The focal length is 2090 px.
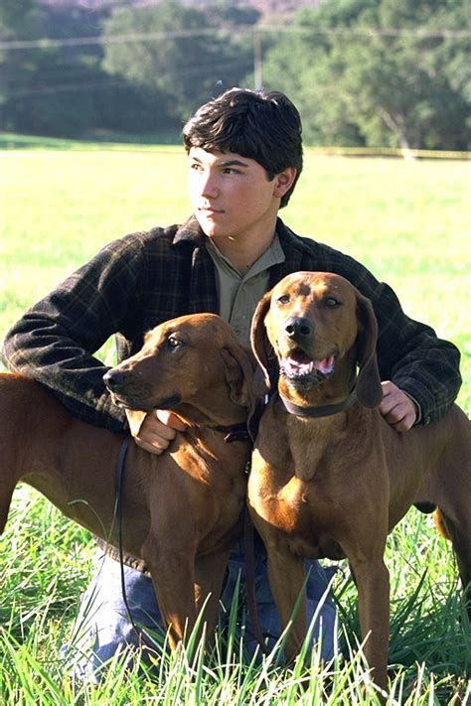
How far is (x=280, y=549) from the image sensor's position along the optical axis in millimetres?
6037

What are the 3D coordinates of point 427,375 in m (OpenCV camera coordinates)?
(0.64, 0.08, 6.95)

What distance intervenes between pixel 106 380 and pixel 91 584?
1.53 meters

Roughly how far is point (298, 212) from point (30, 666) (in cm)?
3873

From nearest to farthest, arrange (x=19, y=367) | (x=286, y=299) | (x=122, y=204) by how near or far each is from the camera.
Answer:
(x=286, y=299)
(x=19, y=367)
(x=122, y=204)

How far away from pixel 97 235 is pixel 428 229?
6.78m

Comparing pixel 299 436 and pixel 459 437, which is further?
pixel 459 437

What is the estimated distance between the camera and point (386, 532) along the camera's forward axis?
5934 millimetres

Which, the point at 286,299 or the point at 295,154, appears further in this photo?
the point at 295,154

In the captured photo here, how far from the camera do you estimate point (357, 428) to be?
596cm

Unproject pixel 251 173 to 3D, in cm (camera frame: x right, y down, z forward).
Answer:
(5, -60, 697)

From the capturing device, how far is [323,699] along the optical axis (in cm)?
602

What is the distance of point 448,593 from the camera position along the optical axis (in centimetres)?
730

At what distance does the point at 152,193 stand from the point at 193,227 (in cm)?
4615

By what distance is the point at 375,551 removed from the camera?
5.84 metres

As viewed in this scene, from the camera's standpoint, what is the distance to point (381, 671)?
228 inches

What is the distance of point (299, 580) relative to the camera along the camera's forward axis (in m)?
6.10

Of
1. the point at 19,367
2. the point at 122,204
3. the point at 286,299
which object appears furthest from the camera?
the point at 122,204

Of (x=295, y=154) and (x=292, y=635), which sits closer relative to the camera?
(x=292, y=635)

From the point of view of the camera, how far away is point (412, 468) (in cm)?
650

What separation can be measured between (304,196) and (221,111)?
4639 cm

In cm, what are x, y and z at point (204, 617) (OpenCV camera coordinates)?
(-10, 82, 645)

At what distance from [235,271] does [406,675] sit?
160cm
